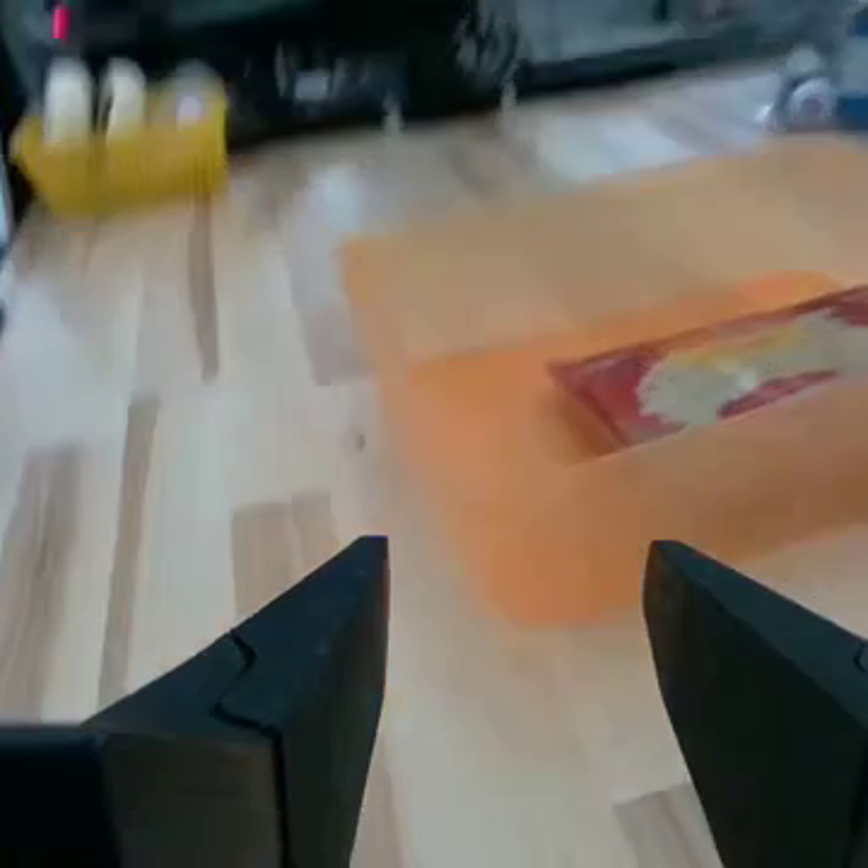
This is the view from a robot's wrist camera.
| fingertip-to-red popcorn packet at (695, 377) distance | 23.1 cm. |
